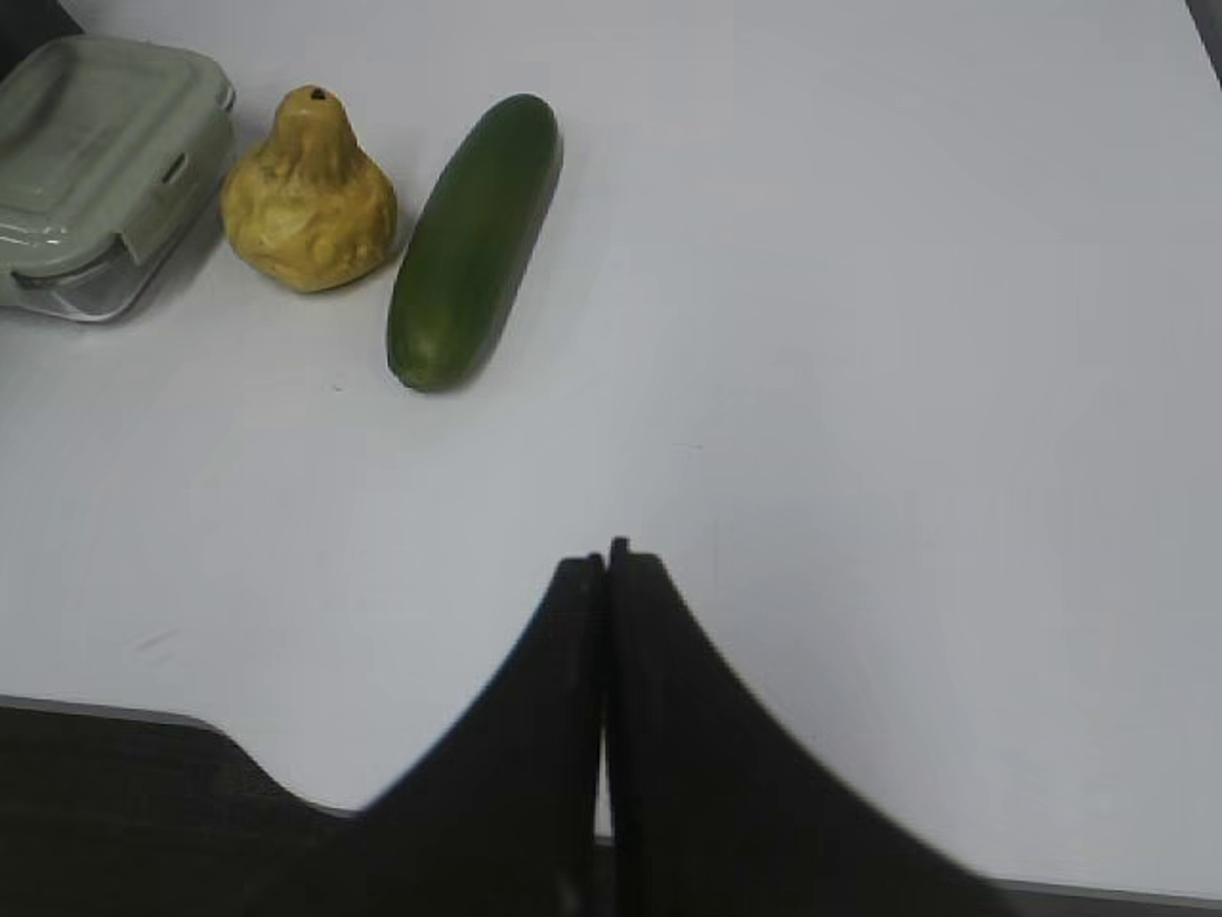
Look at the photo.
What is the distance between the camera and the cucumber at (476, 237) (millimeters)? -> About 411 millimeters from the camera.
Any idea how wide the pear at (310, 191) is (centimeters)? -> Just about 7.1 centimeters.
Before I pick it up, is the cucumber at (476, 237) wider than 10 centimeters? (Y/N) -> N
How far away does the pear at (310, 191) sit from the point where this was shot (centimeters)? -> Its depth is about 39.8 centimeters.
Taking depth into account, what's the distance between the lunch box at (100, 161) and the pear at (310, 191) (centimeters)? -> Around 9.1 centimeters, point to point.
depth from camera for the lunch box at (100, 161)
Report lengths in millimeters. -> The camera is 402 millimeters from the lunch box at (100, 161).
